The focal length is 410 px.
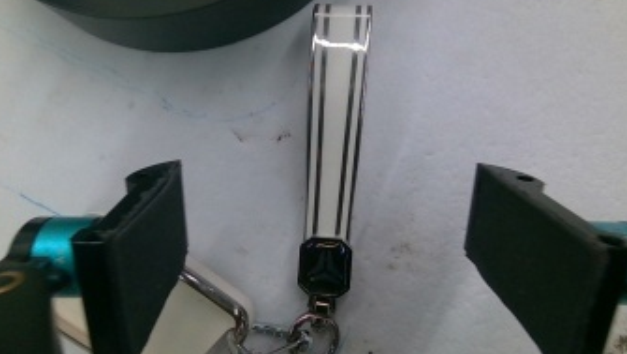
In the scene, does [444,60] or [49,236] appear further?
[444,60]

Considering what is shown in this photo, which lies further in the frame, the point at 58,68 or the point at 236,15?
the point at 58,68

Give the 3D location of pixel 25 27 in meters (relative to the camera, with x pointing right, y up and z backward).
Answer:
(-0.111, 0.058, -0.147)

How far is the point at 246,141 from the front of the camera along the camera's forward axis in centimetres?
14.0

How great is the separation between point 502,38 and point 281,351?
126 mm

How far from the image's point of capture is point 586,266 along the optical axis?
66mm

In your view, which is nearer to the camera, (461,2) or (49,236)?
(49,236)

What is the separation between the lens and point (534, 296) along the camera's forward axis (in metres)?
0.079

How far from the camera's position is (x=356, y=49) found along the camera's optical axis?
125 mm

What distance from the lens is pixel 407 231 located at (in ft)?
0.446

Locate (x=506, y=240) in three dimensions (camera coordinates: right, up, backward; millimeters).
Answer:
(40, -13, -87)

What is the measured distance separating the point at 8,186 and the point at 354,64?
13.3 cm

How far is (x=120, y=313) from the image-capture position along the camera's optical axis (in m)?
0.068

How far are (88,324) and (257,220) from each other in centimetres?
7.4

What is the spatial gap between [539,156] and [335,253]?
0.073 meters

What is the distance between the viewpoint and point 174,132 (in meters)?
0.141

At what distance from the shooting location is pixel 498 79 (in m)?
0.137

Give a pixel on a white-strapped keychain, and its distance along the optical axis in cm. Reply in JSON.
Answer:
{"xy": [335, 120], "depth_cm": 12.7}
